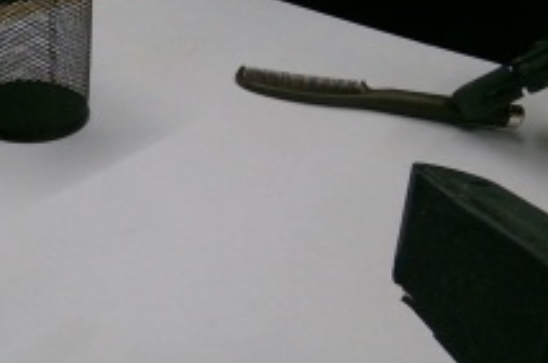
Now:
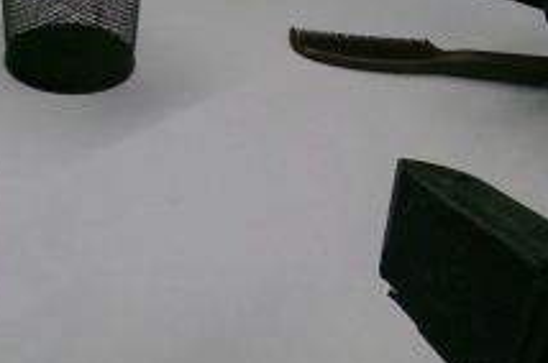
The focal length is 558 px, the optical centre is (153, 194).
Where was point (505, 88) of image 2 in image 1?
[431, 120]
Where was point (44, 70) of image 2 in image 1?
[5, 122]
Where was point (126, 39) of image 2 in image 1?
[80, 92]
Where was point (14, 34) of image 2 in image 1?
out of view
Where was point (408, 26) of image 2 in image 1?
[341, 68]
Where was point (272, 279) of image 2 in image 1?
[223, 299]
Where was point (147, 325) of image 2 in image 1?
[107, 347]
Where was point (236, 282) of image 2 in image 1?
[190, 303]
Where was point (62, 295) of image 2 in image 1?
[27, 324]
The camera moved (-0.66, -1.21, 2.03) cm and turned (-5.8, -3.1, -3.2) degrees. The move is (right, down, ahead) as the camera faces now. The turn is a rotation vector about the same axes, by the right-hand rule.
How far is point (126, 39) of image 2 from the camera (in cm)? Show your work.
Same point in image 1: (80, 92)
Lens distortion: small
With the camera's turn undone = (80, 92) rotated by (5.8, 3.1, 3.2) degrees = (117, 30)
Disparity in x = 117 - 126 = -9 px, too small to triangulate
Depth by eye: about 33.0 cm
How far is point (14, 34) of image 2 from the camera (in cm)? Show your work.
Same point in image 1: out of view, so can't triangulate
Depth by eye: about 32.0 cm
